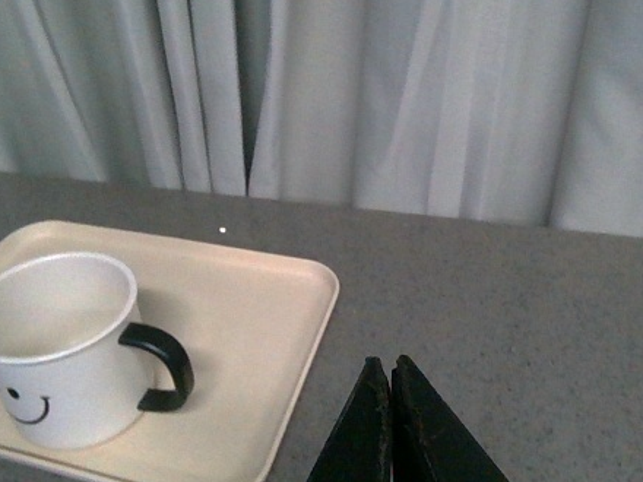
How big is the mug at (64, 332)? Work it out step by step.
Real size ≈ 11.7 cm
Opposite edges: (21, 263), (125, 428)
Size in pixels = √((125 - 21)² + (428 - 263)²) = 195 px
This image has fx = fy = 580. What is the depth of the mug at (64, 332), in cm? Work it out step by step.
Distance from the camera = focal length × real size / size in pixels = 580 × 11.7 / 195 = 34.8 cm
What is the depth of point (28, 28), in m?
0.52
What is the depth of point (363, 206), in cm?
57.8
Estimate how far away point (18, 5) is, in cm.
51.2
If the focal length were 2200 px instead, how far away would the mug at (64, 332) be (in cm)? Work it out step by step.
Distance from the camera = focal length × real size / size in pixels = 2200 × 11.7 / 195 = 132.0 cm
